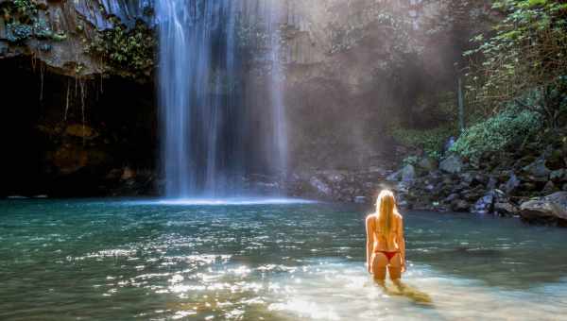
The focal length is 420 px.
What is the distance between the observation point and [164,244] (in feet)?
25.5

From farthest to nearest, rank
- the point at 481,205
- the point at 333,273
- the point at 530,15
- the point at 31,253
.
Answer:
1. the point at 481,205
2. the point at 530,15
3. the point at 31,253
4. the point at 333,273

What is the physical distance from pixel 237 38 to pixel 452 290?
19.6 meters

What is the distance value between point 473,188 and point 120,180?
20.0 metres

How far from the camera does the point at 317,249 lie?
725 cm

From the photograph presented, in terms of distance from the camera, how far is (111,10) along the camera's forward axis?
19562 millimetres

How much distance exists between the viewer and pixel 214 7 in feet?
72.1

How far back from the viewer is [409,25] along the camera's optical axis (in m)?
20.6

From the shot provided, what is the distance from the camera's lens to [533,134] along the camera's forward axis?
1527cm

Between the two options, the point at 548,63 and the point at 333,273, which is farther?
the point at 548,63

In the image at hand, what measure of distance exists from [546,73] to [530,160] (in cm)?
338

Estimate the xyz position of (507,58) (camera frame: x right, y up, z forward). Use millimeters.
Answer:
(7122, 3254, 13172)

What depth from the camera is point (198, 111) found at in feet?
74.5

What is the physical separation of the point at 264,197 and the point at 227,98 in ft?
19.9

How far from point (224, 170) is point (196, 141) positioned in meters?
2.55

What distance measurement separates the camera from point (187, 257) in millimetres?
6609

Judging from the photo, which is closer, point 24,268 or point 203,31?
point 24,268

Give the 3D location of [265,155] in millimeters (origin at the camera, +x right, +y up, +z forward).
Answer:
(-1119, 316, 25203)

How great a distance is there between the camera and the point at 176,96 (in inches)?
856

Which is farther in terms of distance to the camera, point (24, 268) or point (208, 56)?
point (208, 56)

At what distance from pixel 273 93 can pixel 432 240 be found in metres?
16.7

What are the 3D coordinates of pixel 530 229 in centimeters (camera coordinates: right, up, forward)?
(560, -158, 941)

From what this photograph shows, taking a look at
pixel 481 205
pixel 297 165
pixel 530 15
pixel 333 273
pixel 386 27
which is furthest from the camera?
pixel 297 165
